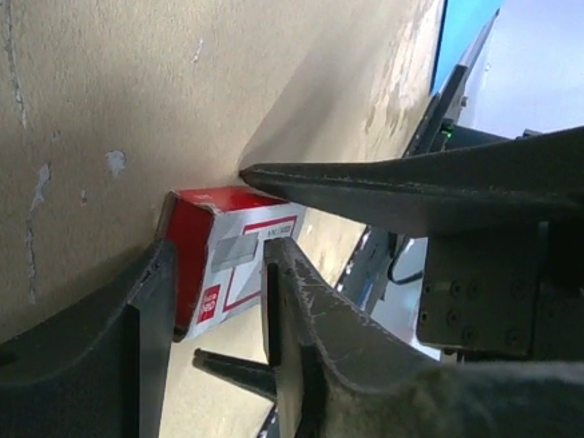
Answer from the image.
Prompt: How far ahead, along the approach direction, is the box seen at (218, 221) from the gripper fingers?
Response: 0.9 cm

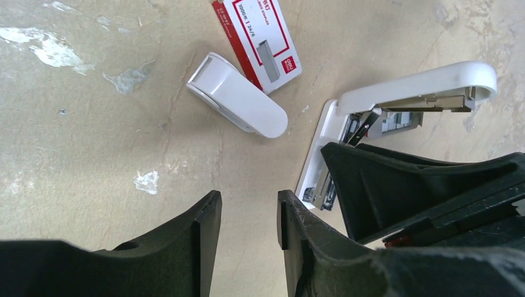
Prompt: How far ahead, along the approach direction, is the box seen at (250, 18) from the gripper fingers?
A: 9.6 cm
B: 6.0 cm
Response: A

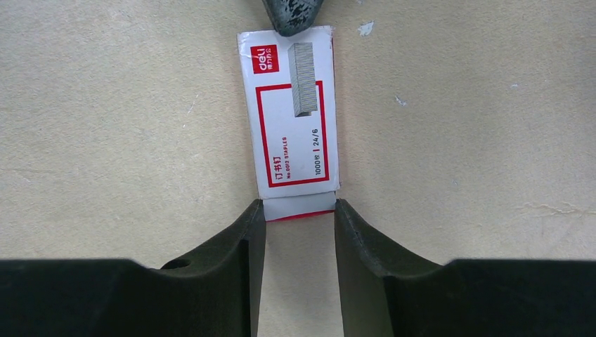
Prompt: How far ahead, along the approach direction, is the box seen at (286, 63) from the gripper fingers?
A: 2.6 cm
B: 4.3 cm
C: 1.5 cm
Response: A

